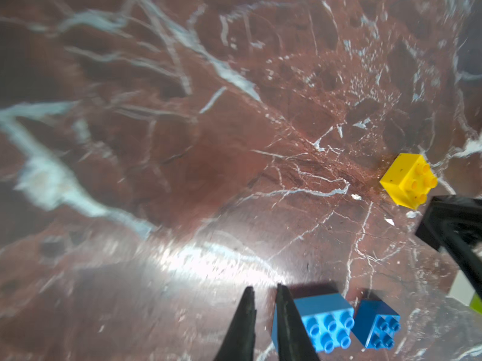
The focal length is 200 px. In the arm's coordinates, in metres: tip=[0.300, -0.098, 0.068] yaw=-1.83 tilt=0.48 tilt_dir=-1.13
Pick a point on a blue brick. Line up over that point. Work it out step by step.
Blue brick: pixel (327, 312)
Where the gripper would land: (237, 242)
Gap right in the picture ≈ 0.066 m
Gap up in the picture ≈ -0.058 m
Picture right, in the arm's axes = (cos(yaw), sin(yaw)) = (cos(-1.83), sin(-1.83)) = (-0.256, -0.967)
Picture up, in the arm's axes = (-sin(yaw), cos(yaw)) = (0.967, -0.256)
Move = gap right × picture right + gap up × picture up = 0.066 × (-0.256, -0.967) + (-0.058) × (0.967, -0.256) = (-0.073, -0.049) m
Goal = tip + move = (0.300, -0.098) + (-0.073, -0.049) = (0.227, -0.147) m
Distance to move = √((-0.073)² + (-0.049)²) = 0.088 m
Lined up before the move (within 0.02 m)? 0.088 ≥ 0.02, so no
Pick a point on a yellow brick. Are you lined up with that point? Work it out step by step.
Yellow brick: pixel (409, 179)
Where the gripper would land: (237, 242)
Gap right in the picture ≈ 0.138 m
Gap up in the picture ≈ 0.037 m
Picture right, in the arm's axes = (cos(yaw), sin(yaw)) = (cos(-1.83), sin(-1.83)) = (-0.256, -0.967)
Picture up, in the arm's axes = (-sin(yaw), cos(yaw)) = (0.967, -0.256)
Move = gap right × picture right + gap up × picture up = 0.138 × (-0.256, -0.967) + 0.037 × (0.967, -0.256) = (0.000, -0.143) m
Goal = tip + move = (0.300, -0.098) + (0.000, -0.143) = (0.300, -0.241) m
Distance to move = √(0.000² + (-0.143)²) = 0.143 m
Lined up (within 0.02 m)? 0.143 ≥ 0.02, so no
